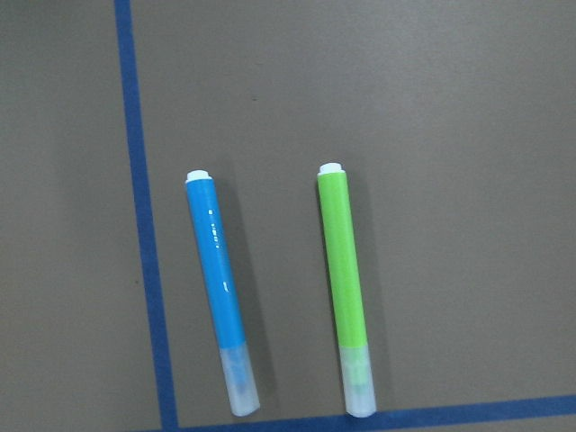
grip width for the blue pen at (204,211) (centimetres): 1.5
